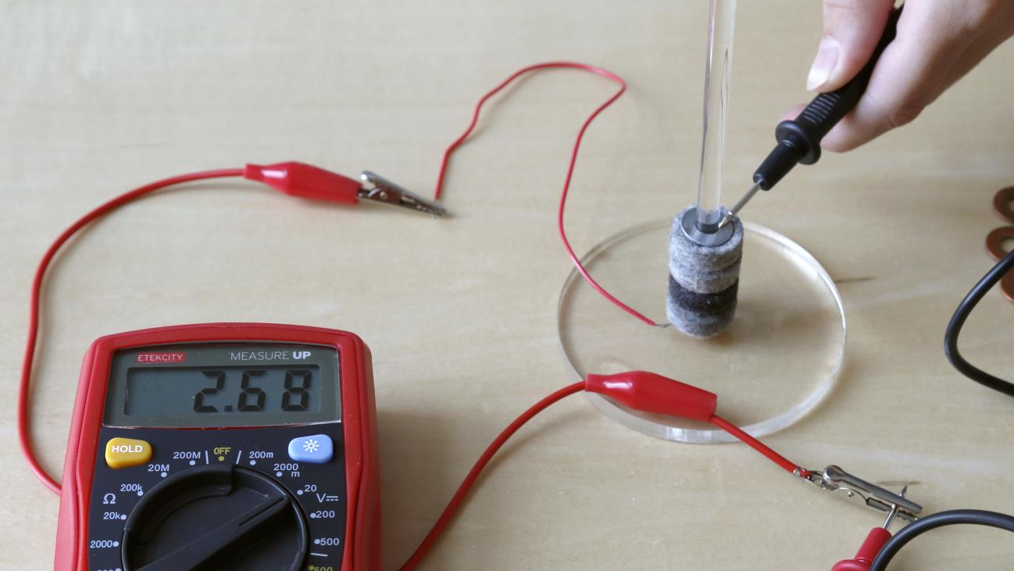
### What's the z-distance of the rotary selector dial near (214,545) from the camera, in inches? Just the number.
15.9

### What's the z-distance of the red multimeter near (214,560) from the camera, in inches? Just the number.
16.0

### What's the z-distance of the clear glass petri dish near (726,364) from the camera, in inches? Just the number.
18.9

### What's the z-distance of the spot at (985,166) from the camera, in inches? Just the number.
20.7

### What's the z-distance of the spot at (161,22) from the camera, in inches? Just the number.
22.3

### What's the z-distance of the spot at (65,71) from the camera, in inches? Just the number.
21.7

